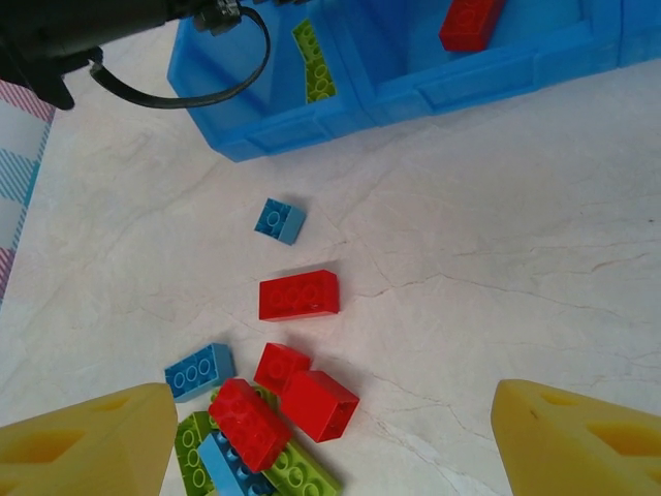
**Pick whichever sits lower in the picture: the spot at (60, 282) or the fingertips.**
In the picture, the fingertips appear lower than the spot at (60, 282).

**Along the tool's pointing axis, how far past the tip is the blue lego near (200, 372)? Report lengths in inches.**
Only counting the approach direction, the blue lego near (200, 372) is forward of the fingertip plane by 7.6 in.

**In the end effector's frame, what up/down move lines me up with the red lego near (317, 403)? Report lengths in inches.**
In the gripper's frame, the vertical correction needed to align with the red lego near (317, 403) is 5.5 in down.

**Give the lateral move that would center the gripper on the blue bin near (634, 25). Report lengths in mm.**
The side-to-side move that centers the gripper on the blue bin near (634, 25) is 156 mm right.

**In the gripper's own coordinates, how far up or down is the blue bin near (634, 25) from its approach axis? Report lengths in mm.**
For the arm to point straight at the blue bin near (634, 25), its up/down shift in the gripper's own frame is 84 mm up.

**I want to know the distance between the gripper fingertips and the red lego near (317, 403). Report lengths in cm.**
The red lego near (317, 403) is located 19.0 cm from the end effector's fingertips.

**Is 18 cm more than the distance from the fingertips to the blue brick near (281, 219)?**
no

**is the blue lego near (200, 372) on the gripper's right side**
no

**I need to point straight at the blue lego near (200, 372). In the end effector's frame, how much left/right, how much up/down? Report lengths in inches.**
In the gripper frame, pointing the fingers straight at the blue lego near (200, 372) calls for a shift of 4.3 in left and 6.8 in down.

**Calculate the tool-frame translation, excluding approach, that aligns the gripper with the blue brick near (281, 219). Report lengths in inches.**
In gripper coordinates, pointing the fingers straight at the blue brick near (281, 219) calls for a shift of 1.6 in left and 2.3 in down.

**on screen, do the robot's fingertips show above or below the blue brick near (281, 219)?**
The robot's fingertips appear below the blue brick near (281, 219) in the picture.

